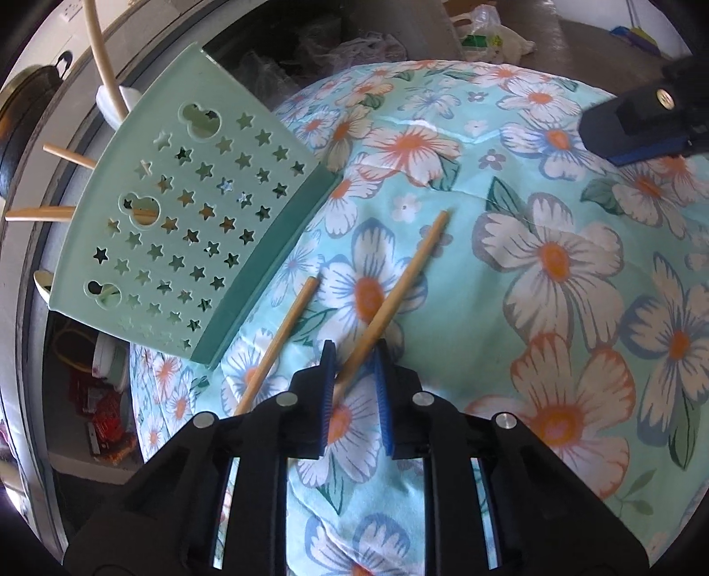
Question: I'd like the distance from the camera to point (380, 479). No need to be exact.
Answer: ~9 cm

Question: what depth is point (305, 482) at
No need to be exact.
Answer: ~10 cm

Question: Looking at this photo, is point (238, 226) or point (471, 313) farther from where the picture was taken?
Answer: Point (238, 226)

Question: Estimate depth: point (231, 175). No need to be exact.
Answer: ~14 cm

Question: Taking 6 cm as the threshold, is point (184, 276) beyond it from the camera?
Answer: Yes

